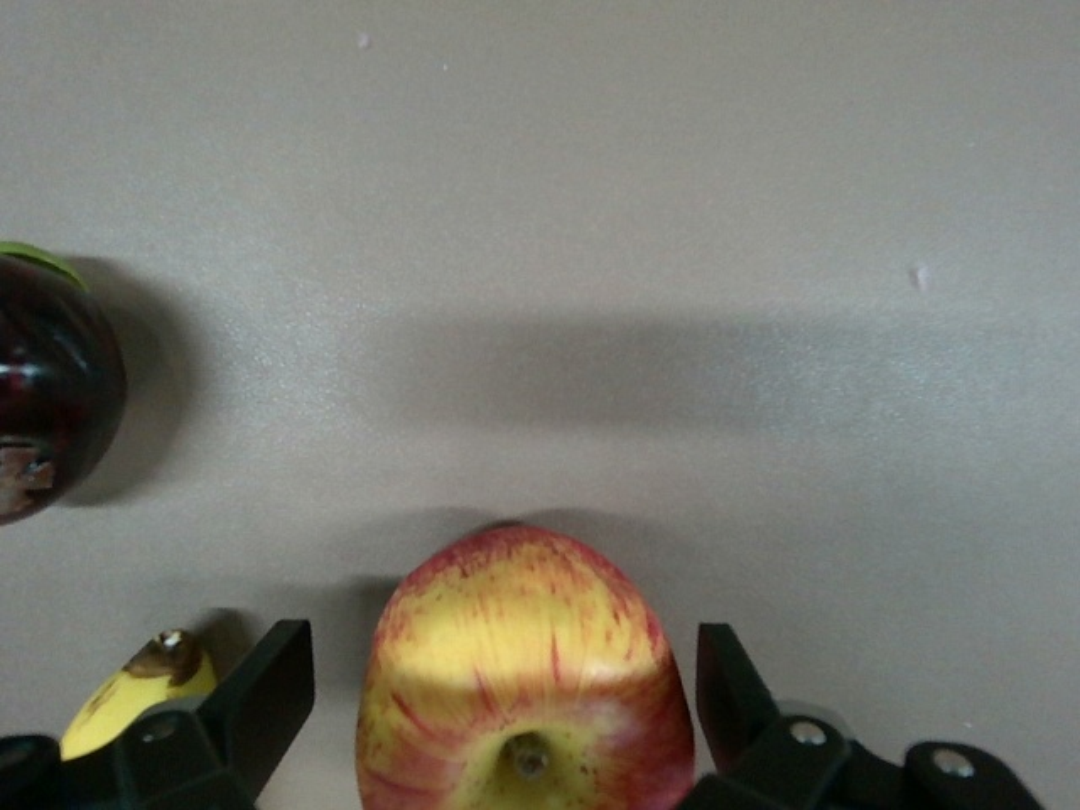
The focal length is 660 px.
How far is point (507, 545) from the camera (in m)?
0.143
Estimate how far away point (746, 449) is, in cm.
18.2
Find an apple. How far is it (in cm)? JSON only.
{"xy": [525, 675], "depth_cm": 11.6}
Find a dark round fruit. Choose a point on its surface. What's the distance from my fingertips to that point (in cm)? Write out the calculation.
Where the fingertips would meet: pixel (504, 659), depth ≈ 16.4 cm
Dark round fruit: pixel (43, 405), depth ≈ 13.0 cm
Ahead = object depth - fingertip depth = 13.0 - 16.4 = -3.4 cm
Right of the fingertips ≈ -9.0 cm
Down from the fingertips ≈ -6.4 cm
Total distance = √(ahead² + right² + down²) = √((-3.4)² + (-9.0)² + (-6.4)²) = 11.6 cm
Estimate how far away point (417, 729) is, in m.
0.115
